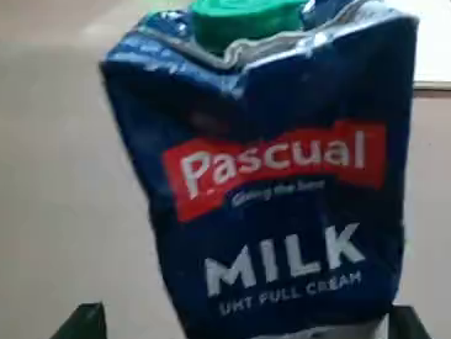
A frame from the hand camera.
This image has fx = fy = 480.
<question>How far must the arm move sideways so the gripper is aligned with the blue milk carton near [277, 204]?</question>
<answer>Close to 0.01 m right.</answer>
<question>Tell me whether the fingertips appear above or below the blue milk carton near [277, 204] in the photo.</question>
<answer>The fingertips appear below the blue milk carton near [277, 204] in the photo.</answer>
